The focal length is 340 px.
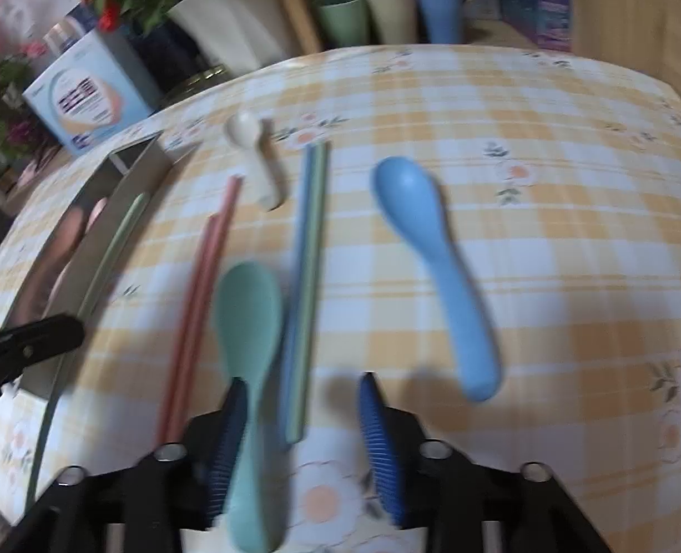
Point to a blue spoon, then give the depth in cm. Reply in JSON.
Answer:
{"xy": [424, 230], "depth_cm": 18.2}

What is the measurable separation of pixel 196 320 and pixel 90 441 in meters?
0.113

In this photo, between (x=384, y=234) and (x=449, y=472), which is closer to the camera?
(x=449, y=472)

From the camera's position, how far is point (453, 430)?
0.131 meters

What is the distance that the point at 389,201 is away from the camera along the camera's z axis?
19.8 cm

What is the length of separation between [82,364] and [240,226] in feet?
0.527

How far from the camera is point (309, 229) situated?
0.699ft

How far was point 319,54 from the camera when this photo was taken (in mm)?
383

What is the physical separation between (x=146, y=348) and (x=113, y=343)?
0.037 metres

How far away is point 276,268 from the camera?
0.204 metres

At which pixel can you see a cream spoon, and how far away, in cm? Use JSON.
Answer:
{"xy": [256, 158], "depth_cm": 24.8}

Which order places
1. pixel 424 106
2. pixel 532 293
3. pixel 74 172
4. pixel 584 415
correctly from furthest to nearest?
pixel 74 172 → pixel 424 106 → pixel 532 293 → pixel 584 415

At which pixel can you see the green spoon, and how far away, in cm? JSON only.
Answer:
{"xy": [248, 325], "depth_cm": 16.8}

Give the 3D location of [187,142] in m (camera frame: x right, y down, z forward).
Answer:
(-0.172, -0.160, 0.350)

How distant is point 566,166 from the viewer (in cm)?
20.5

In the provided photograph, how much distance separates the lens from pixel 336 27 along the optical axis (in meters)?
0.373

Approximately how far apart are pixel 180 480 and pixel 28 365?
0.120 m

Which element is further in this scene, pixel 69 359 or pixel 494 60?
pixel 494 60

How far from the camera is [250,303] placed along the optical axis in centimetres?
17.3

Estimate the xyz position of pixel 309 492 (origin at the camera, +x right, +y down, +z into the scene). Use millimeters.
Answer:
(-11, 93, 128)
